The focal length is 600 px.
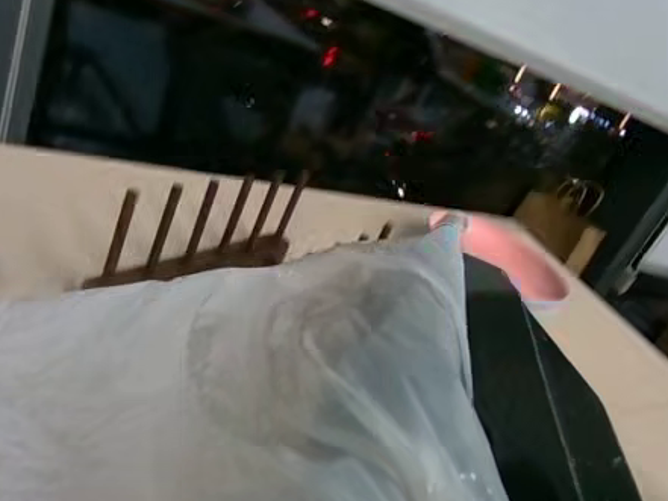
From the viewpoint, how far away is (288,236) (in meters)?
0.607

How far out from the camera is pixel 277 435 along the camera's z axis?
8.1cm

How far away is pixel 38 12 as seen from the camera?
2.247 feet

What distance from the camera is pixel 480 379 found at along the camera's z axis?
68 millimetres

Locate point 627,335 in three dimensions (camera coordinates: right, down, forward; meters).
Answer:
(0.399, 0.115, 0.780)

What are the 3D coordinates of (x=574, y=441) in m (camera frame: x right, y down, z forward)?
(0.026, 0.020, 0.062)

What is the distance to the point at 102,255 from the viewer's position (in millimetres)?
469

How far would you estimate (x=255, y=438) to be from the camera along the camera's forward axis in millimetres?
84

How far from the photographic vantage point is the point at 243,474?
0.081 metres

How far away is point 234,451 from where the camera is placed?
0.281 ft

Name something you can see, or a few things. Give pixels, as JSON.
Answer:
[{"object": "bag", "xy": [194, 426]}]

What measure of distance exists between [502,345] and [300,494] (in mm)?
30
